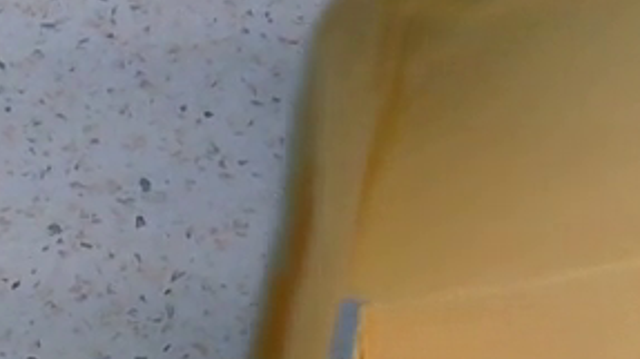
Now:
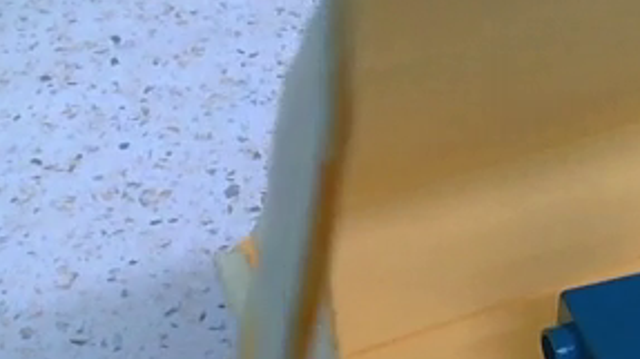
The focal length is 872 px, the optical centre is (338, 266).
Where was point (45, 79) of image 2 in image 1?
[55, 230]
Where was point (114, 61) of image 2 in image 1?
[140, 220]
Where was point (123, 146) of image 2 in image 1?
out of view
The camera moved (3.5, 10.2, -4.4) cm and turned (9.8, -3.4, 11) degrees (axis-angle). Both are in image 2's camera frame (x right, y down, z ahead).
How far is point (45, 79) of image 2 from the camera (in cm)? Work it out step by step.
Same point in image 1: (55, 230)
Lens distortion: small
Without the rotation = (55, 230) rotated by (-9.8, 3.4, -11) degrees = (120, 428)
Shift in y = 428 - 79 = 349 px
Pixels from centre = 428 - 266 = 162 px
Depth = (focal length × move down - pixels from centre × move ahead) / shift = (872 × 10.2 - 162 × (-4.4)) / 349 = (8894.4 - (-712.8)) / 349 = 9607.2 / 349 = 27.5 cm
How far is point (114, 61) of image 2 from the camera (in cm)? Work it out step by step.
Same point in image 1: (140, 220)
Lens distortion: small
Without the rotation = (140, 220) rotated by (-9.8, 3.4, -11) degrees = (201, 402)
Shift in y = 402 - 61 = 341 px
Pixels from centre = 402 - 266 = 136 px
Depth = (focal length × move down - pixels from centre × move ahead) / shift = (872 × 10.2 - 136 × (-4.4)) / 341 = (8894.4 - (-598.4)) / 341 = 9492.8 / 341 = 27.8 cm
